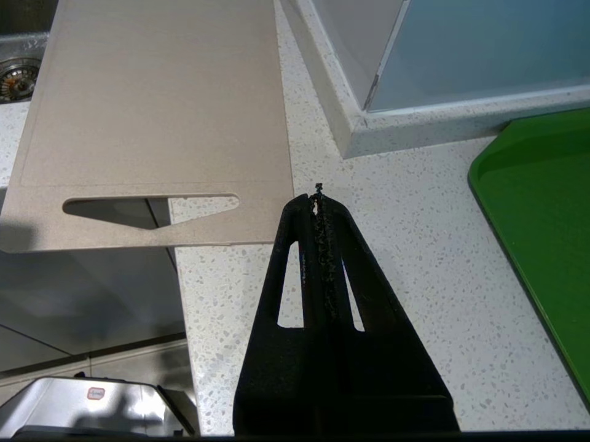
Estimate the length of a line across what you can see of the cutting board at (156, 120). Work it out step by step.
Actual size ~ 24.9 cm
Endpoints: (24, 126), (285, 116)
Size in the image = sqrt((285 - 24)**2 + (126 - 116)**2) = 261 px
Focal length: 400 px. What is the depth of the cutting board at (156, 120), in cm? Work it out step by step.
Depth = focal length * actual size / size in the image = 400 * 24.9 / 261 = 38.2 cm
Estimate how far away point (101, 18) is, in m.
0.47
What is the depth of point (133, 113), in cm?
39.1
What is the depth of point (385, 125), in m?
0.36
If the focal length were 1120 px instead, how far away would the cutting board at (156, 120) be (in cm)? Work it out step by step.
Depth = focal length * actual size / size in the image = 1120 * 24.9 / 261 = 106.9 cm
